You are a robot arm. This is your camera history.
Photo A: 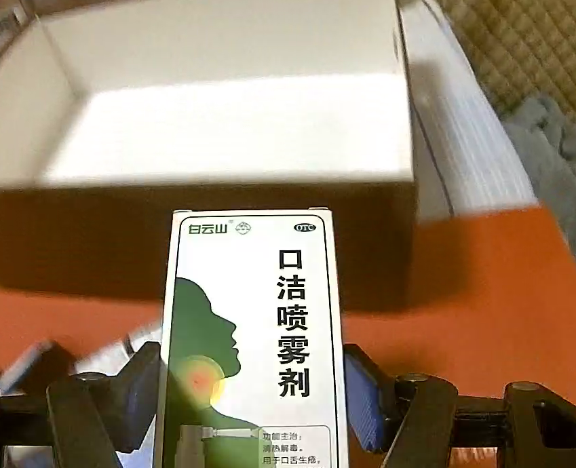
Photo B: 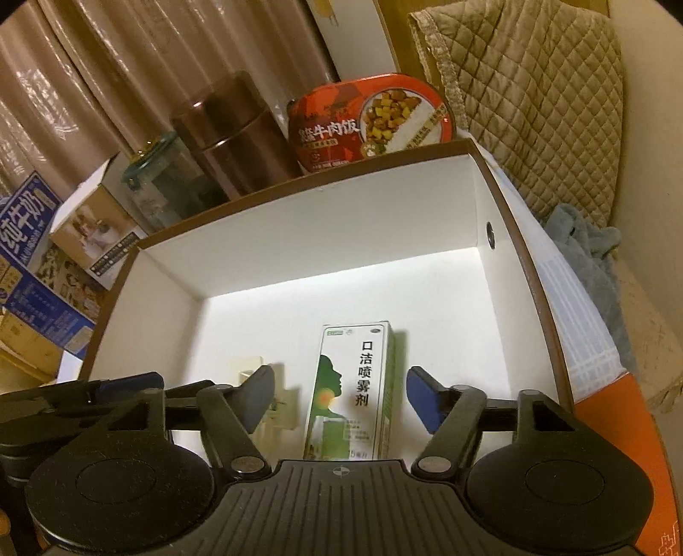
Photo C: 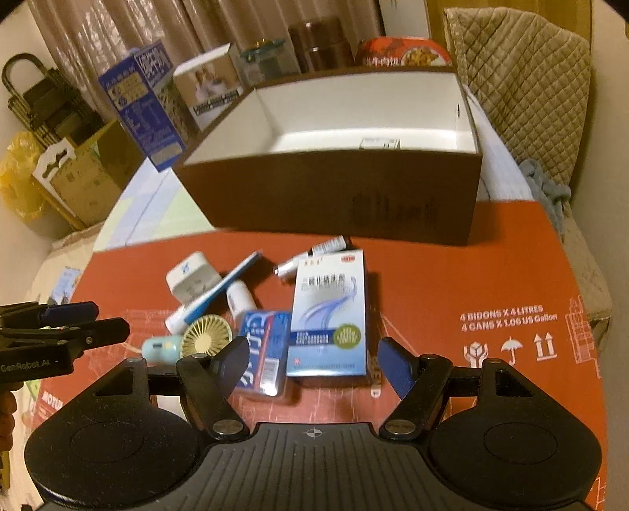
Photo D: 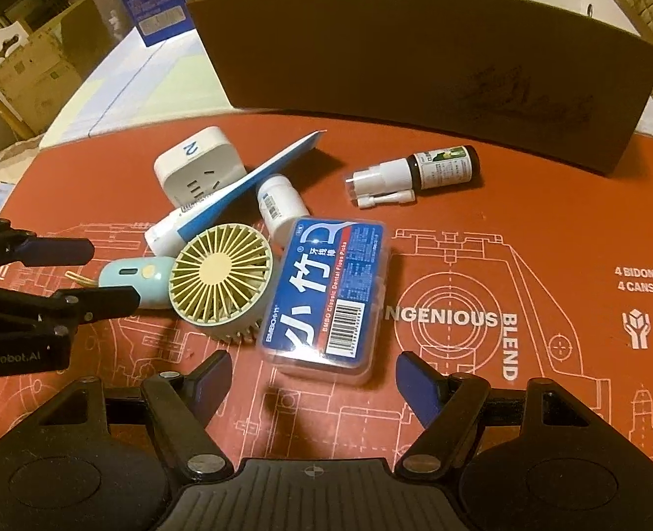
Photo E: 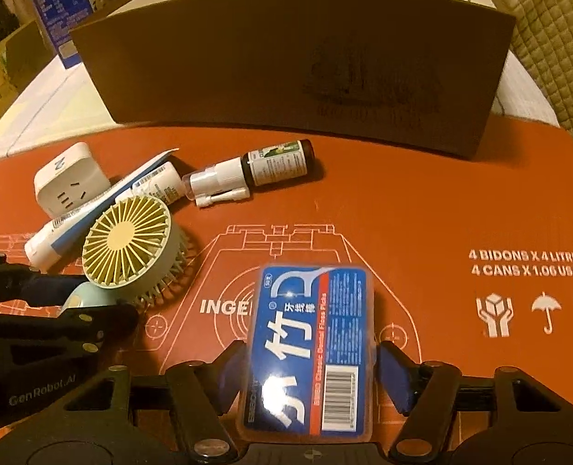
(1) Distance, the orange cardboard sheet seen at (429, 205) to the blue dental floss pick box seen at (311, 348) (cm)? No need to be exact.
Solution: About 13 centimetres.
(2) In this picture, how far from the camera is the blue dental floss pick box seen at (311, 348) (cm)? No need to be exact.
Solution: The camera is 12 centimetres from the blue dental floss pick box seen at (311, 348).
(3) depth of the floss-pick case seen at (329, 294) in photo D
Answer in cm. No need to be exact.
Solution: It's roughly 17 centimetres from the lens.
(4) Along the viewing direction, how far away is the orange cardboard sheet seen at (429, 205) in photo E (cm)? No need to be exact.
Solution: Roughly 21 centimetres.
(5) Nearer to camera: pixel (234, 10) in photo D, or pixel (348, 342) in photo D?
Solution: Closer: pixel (348, 342) in photo D
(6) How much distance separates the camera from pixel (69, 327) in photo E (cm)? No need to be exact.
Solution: Depth: 12 centimetres.
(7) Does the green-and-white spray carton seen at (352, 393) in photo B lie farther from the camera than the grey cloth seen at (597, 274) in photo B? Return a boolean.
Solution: false
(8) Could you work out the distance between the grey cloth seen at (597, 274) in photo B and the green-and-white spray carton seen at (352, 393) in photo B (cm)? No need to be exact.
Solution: ~41 centimetres
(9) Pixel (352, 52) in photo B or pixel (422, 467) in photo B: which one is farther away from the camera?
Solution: pixel (352, 52) in photo B
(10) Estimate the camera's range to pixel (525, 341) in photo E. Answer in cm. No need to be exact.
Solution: That's 15 centimetres.
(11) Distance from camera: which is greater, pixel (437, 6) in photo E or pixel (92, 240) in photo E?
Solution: Looks like pixel (92, 240) in photo E.
